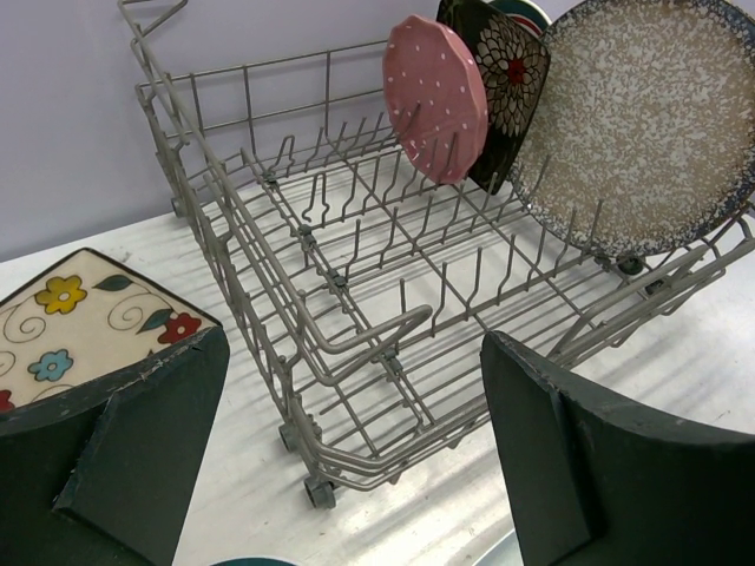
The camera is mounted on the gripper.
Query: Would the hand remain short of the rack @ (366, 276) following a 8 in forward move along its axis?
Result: yep
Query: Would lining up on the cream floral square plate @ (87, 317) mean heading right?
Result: nope
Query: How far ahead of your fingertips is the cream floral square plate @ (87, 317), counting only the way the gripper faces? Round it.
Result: 20 cm
